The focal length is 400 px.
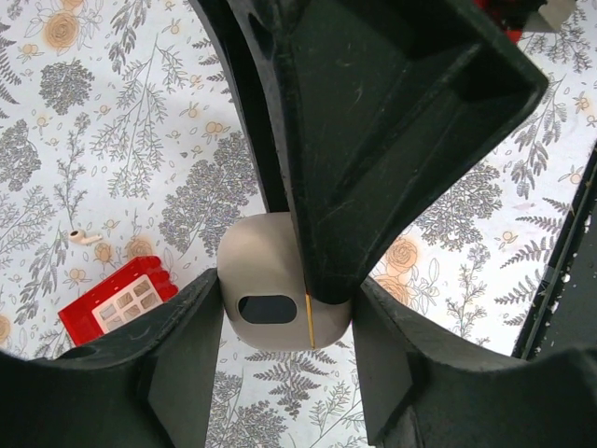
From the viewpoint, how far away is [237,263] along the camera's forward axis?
0.123 m

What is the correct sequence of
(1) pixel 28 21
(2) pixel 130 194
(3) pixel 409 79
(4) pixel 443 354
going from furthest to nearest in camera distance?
(1) pixel 28 21 > (2) pixel 130 194 > (3) pixel 409 79 > (4) pixel 443 354

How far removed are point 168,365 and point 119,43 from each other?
42.0 centimetres

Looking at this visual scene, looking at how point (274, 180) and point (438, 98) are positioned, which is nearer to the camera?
point (438, 98)

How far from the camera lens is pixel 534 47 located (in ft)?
1.146

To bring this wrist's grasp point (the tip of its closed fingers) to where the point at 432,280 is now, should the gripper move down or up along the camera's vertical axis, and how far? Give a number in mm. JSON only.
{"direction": "down", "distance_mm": 29}

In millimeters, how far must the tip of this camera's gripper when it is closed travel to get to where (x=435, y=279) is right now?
238

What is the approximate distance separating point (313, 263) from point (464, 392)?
0.213 ft

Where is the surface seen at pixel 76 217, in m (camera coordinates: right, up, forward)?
(-0.226, 0.006, 0.403)

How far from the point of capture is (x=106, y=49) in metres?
0.408

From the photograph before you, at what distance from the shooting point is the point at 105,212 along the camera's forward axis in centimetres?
39.8

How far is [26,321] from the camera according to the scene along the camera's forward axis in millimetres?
404

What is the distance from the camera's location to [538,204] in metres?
0.342

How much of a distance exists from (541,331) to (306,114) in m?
0.339

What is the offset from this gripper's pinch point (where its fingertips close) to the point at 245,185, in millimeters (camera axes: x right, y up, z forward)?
(-46, 57, 230)

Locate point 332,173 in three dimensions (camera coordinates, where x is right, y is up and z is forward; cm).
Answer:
(0.8, 1.2, 9.9)

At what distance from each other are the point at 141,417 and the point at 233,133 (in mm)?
341

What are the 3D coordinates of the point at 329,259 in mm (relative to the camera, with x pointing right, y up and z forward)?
(9, -10, 112)

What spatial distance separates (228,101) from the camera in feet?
1.266

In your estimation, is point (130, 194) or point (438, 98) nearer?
point (438, 98)

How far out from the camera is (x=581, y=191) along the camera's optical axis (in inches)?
13.31

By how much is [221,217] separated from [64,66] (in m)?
0.235

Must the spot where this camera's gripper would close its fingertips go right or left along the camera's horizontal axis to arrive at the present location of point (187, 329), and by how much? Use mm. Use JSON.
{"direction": "left", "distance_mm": 21}

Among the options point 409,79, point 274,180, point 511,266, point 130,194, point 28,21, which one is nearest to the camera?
point 409,79

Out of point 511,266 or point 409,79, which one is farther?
point 511,266

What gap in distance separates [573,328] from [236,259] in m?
0.333

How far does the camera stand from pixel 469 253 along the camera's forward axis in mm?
348
